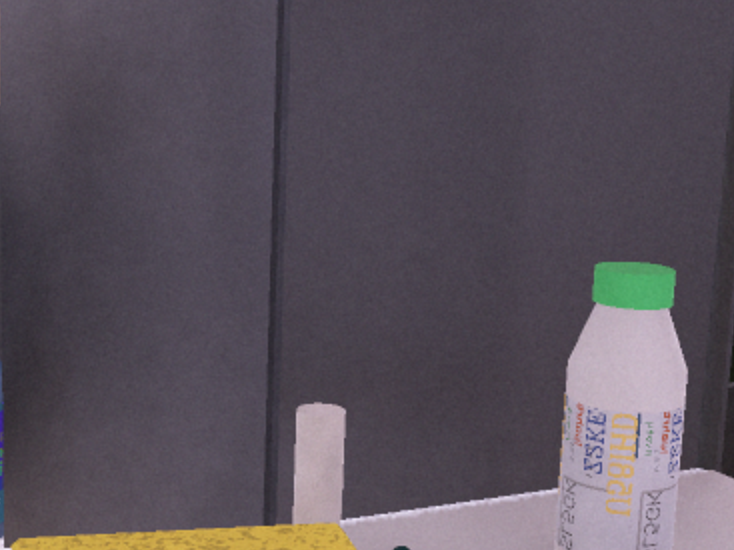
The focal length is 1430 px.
**Question:** Say the depth of the surface at column 511, row 493.
[A] 79.2 cm
[B] 276.7 cm
[C] 148.0 cm
[D] 42.3 cm
**Answer:** [A] 79.2 cm

**Question:** Work out which of the bottle at column 623, row 439 and the surface at column 373, row 453 is closer to the camera.
[A] the bottle at column 623, row 439
[B] the surface at column 373, row 453
**Answer:** [A] the bottle at column 623, row 439

**Question:** Please compare the cylinder at column 319, row 465 and the surface at column 115, row 55 and say which is nearer to the camera.
[A] the cylinder at column 319, row 465
[B] the surface at column 115, row 55
**Answer:** [A] the cylinder at column 319, row 465

**Question:** Which is closest to the camera between the surface at column 55, row 381 and the surface at column 387, row 485?
[A] the surface at column 387, row 485
[B] the surface at column 55, row 381
**Answer:** [A] the surface at column 387, row 485

**Question:** Find the distance between the surface at column 115, row 55 and the bottle at column 623, row 439.
[A] 15.2 cm
[B] 45.4 cm
[C] 26.3 cm
[D] 78.5 cm
**Answer:** [B] 45.4 cm

**Question:** Between the surface at column 373, row 453 and the surface at column 21, row 491, how far is it?
[A] 94.9 cm
[B] 43.9 cm
[C] 20.3 cm
[D] 9.4 cm
**Answer:** [B] 43.9 cm

